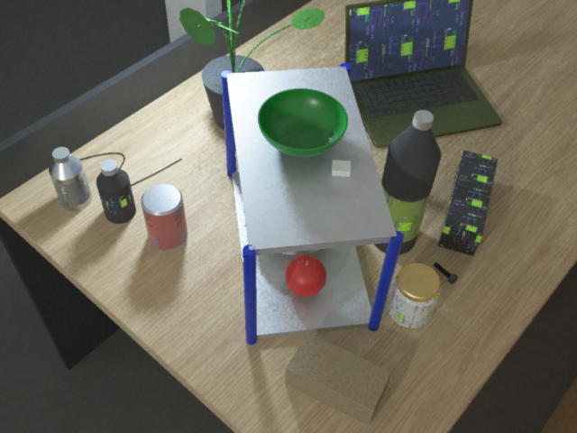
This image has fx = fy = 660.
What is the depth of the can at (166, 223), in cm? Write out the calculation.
Actual size ≈ 12.3 cm
Edges: (158, 184), (171, 248)
Apparent size = √((171 - 158)² + (248 - 184)²) = 65 px
Distance from the camera = focal length · actual size / apparent size = 660 · 12.3 / 65 = 124.9 cm
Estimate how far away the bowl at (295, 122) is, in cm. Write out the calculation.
Actual size ≈ 14.2 cm
Edges: (258, 122), (347, 122)
Apparent size = 347 - 258 = 89 px
Distance from the camera = focal length · actual size / apparent size = 660 · 14.2 / 89 = 105.3 cm
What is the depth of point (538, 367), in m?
1.899
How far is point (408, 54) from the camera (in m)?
1.540
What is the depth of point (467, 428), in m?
1.778
